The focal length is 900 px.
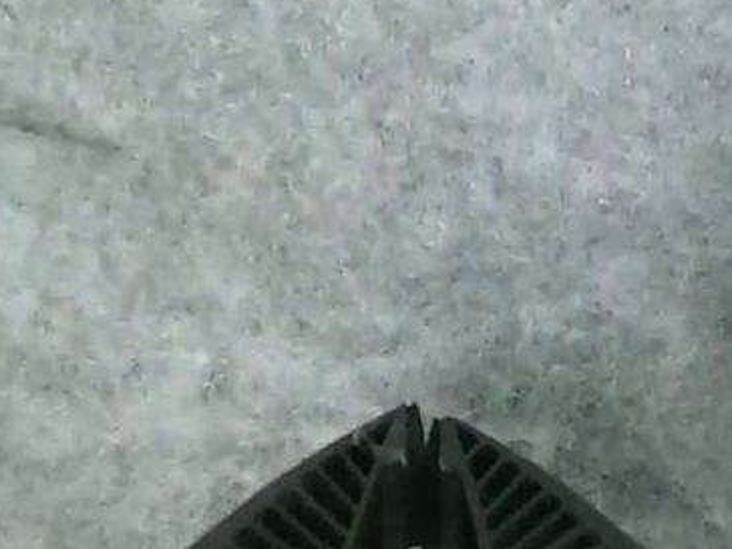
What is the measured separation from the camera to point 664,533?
0.135 m

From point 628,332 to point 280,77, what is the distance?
0.230 ft

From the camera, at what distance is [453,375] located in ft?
0.465

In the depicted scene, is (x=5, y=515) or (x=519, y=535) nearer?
(x=519, y=535)

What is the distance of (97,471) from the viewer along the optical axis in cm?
14.5

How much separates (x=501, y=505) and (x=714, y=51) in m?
0.085

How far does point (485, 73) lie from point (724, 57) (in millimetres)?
40

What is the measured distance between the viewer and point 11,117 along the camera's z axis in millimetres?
155

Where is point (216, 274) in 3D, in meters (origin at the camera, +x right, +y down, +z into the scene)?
(-0.023, 0.000, 0.148)

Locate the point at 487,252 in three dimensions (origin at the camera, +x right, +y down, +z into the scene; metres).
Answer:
(0.019, -0.004, 0.144)

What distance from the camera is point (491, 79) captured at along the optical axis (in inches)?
5.86

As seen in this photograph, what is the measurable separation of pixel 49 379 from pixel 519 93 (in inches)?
3.41

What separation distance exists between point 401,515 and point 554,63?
0.078 meters

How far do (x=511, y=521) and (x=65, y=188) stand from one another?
0.091m

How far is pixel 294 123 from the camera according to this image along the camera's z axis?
0.151 meters

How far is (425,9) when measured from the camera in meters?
0.152

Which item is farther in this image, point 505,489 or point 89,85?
point 89,85

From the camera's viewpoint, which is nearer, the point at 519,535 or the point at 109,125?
the point at 519,535

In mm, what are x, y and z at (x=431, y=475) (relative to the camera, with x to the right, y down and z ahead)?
(9, 28, 127)

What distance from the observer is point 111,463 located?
145 mm

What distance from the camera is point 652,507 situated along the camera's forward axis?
0.445 feet
